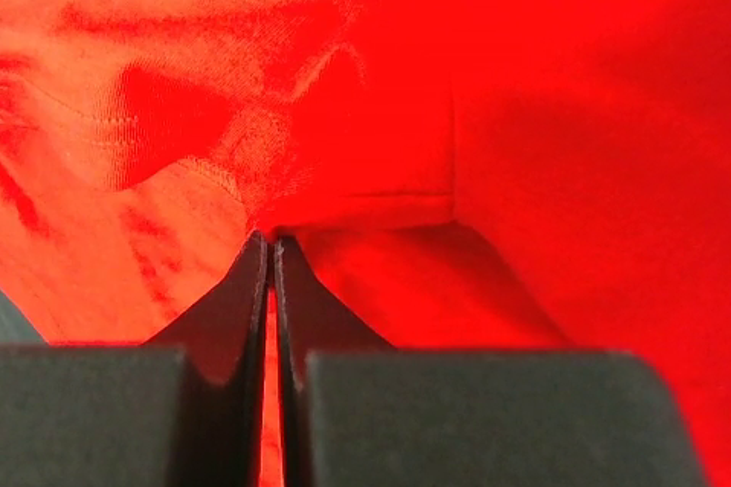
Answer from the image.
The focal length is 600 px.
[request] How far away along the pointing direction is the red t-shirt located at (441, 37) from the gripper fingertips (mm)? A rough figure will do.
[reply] Looks like 17 millimeters.
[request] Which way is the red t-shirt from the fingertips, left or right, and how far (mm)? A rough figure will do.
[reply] Something like 34 millimeters right.
